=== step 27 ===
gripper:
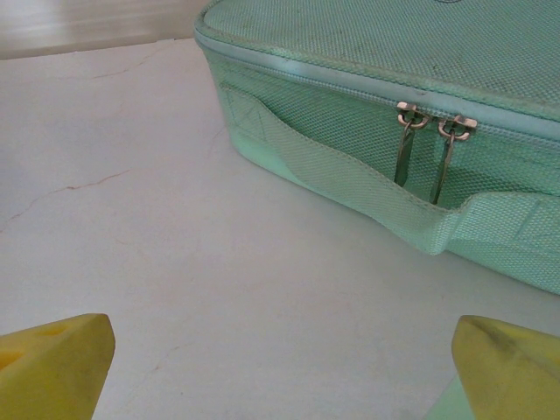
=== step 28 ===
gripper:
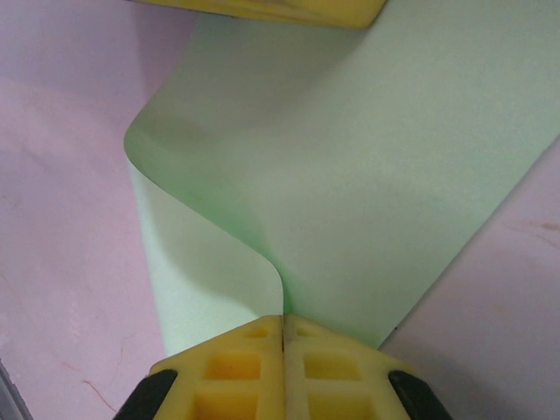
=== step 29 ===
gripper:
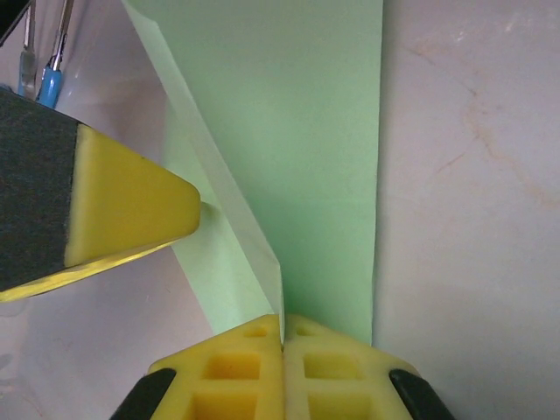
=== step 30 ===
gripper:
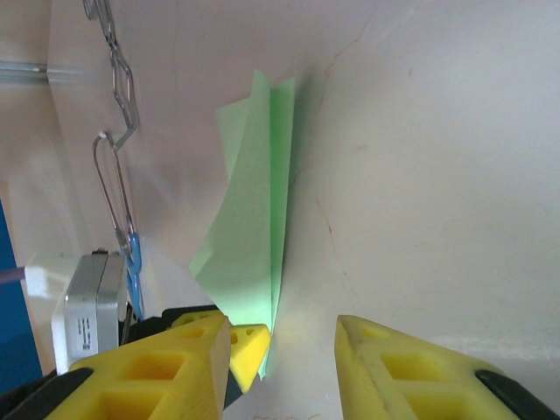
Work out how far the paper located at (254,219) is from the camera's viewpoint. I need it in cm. The depth is 18.1 cm.
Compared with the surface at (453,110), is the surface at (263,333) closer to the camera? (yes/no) No
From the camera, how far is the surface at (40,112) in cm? The camera is 76.1 cm from the surface at (40,112).
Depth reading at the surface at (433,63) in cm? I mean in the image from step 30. 12.2 cm from the camera.
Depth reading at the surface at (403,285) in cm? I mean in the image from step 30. 14.8 cm from the camera.
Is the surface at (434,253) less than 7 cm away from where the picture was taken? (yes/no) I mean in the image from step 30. No
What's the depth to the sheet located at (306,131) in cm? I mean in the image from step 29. Maybe 9.9 cm.
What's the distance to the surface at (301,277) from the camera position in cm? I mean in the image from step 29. Depth: 9.5 cm.
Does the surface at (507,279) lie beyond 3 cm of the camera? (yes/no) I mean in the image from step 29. Yes
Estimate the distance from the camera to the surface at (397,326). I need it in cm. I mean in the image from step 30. Estimated at 15.5 cm.
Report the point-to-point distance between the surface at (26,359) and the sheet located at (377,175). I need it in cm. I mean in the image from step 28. The distance is about 23.1 cm.
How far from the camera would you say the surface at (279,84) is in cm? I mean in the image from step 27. It's 16.0 cm away.
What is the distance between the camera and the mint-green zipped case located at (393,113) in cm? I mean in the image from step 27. It's roughly 12.9 cm from the lens.
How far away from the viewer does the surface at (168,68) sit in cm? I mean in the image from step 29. Roughly 14.6 cm.
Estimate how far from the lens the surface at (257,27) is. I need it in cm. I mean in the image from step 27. About 16.8 cm from the camera.
